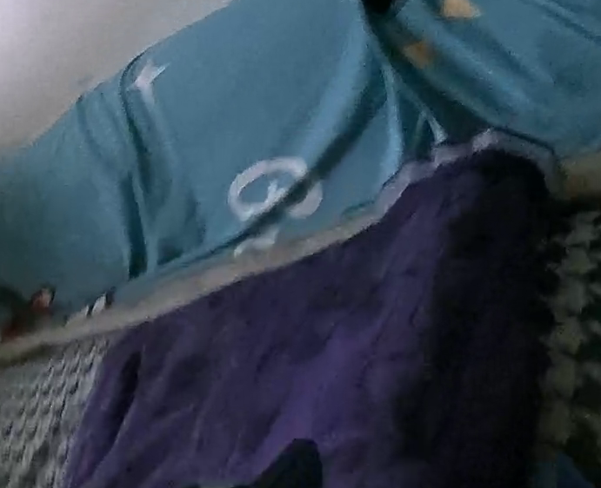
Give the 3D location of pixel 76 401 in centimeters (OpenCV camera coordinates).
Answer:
(-17.0, 11.1, 45.6)

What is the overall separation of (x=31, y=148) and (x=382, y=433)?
0.49 meters

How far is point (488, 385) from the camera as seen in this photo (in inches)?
7.63

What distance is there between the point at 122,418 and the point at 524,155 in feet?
0.74

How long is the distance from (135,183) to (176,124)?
6.5cm

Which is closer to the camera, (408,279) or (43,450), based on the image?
(408,279)

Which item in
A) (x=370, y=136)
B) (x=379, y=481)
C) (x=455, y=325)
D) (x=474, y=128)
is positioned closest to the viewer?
(x=379, y=481)

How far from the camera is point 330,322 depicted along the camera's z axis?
0.26m

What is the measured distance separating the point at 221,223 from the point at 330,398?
0.27m

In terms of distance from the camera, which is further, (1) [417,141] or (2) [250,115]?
(2) [250,115]

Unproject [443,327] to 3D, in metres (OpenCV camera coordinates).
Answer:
(0.046, 0.027, 0.208)

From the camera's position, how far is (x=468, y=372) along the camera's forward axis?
196 millimetres

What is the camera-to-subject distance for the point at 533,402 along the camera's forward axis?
206 mm

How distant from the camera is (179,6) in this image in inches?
20.29

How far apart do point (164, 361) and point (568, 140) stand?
0.773ft

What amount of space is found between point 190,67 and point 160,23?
12.3 cm

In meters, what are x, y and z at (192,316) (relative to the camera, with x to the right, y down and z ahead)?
(-0.056, 0.036, 0.332)

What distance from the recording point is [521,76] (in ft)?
1.05

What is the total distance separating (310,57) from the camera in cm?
38.8

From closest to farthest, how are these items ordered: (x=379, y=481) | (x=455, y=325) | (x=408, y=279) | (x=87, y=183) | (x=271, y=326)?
(x=379, y=481), (x=455, y=325), (x=408, y=279), (x=271, y=326), (x=87, y=183)

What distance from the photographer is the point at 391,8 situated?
34.3cm

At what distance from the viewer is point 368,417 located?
0.19 m

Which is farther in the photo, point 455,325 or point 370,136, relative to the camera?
point 370,136
